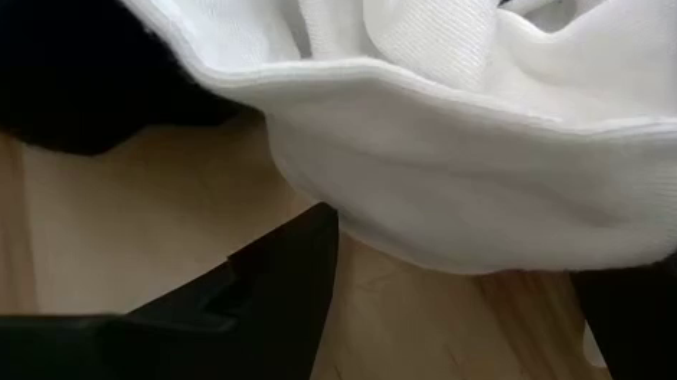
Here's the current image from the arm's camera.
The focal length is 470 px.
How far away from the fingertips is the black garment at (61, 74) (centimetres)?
8.5 cm
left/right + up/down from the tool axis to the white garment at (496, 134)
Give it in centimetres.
right 0.1 cm; up 3.7 cm
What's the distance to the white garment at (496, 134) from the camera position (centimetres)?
5.9 cm
